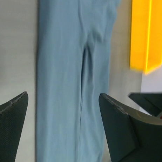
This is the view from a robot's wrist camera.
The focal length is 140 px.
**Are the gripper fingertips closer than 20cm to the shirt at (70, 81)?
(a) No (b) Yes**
b

